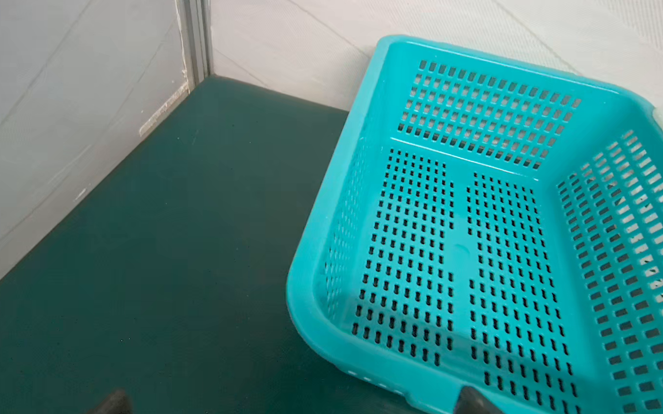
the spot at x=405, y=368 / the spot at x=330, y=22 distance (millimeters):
396
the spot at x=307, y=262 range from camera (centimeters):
15.9
